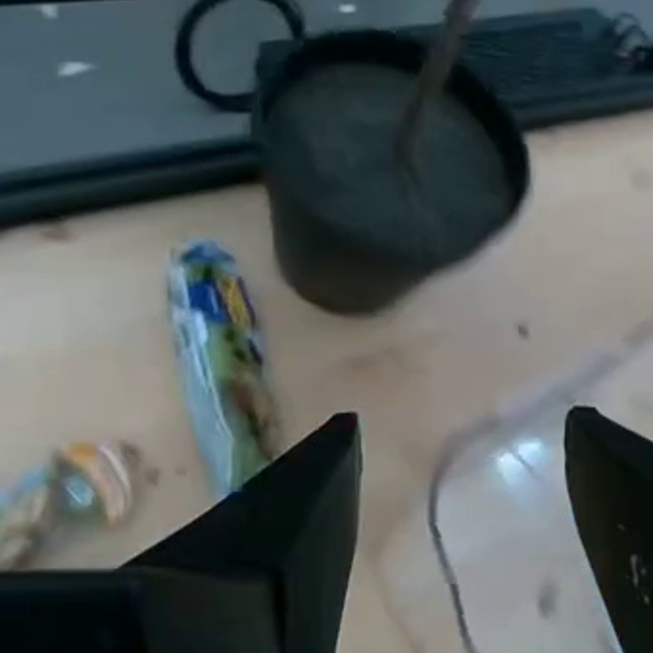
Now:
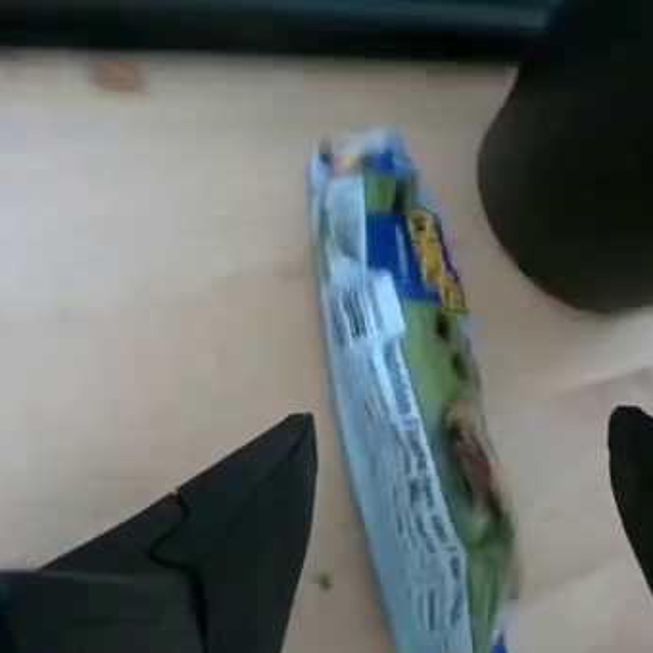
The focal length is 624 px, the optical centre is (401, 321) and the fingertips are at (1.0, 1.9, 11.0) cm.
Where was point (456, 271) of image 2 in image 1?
[251, 304]
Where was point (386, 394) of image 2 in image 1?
[199, 373]
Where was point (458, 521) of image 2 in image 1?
[230, 425]
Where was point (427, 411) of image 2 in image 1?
[215, 377]
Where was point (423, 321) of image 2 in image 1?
[218, 334]
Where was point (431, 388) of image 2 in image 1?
[220, 366]
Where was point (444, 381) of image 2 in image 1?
[228, 362]
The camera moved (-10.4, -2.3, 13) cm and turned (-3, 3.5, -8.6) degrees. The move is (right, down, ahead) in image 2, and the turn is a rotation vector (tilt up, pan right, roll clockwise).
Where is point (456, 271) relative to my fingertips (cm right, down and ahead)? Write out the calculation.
Same point in image 1: (251, 304)
Lens distortion: small
Without the rotation = (251, 304) rotated by (3, -3.5, 8.6) degrees = (216, 245)
Disparity in x = 216 - 456 = -240 px
Pixels from centre = 216 - 401 = -185 px
Depth = (focal length * move right - pixels from centre * move ahead) / disparity = (624 * (-10.4) - (-185) * 13) / (-240) = (-6489.6 - (-2405)) / (-240) = -4084.6 / (-240) = 17.0 cm
Right of the camera = (x - centre x) * depth / focal length = (456 - 401) * 17.0 / 624 = 1.5 cm
Down from the camera = (y - centre y) * depth / focal length = (271 - 321) * 17.0 / 624 = -1.4 cm
Offset = (right, down, depth) - fingertips = (1.5, -1.4, 17.0) - (1.0, 1.9, 11.0) = (0.5, -3.3, 6.0) cm
Between the fingers? no
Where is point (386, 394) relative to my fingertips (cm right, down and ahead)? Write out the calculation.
Same point in image 1: (199, 373)
Lens distortion: small
Without the rotation = (199, 373) rotated by (3, -3.5, 8.6) degrees = (153, 307)
Disparity in x = 153 - 386 = -233 px
Pixels from centre = 153 - 401 = -248 px
Depth = (focal length * move right - pixels from centre * move ahead) / disparity = (624 * (-10.4) - (-248) * 13) / (-233) = (-6489.6 - (-3224)) / (-233) = -3265.6 / (-233) = 14.0 cm
Right of the camera = (x - centre x) * depth / focal length = (386 - 401) * 14.0 / 624 = -0.3 cm
Down from the camera = (y - centre y) * depth / focal length = (394 - 321) * 14.0 / 624 = 1.6 cm
Offset = (right, down, depth) - fingertips = (-0.3, 1.6, 14.0) - (1.0, 1.9, 11.0) = (-1.3, -0.3, 3.0) cm
Between the fingers? no
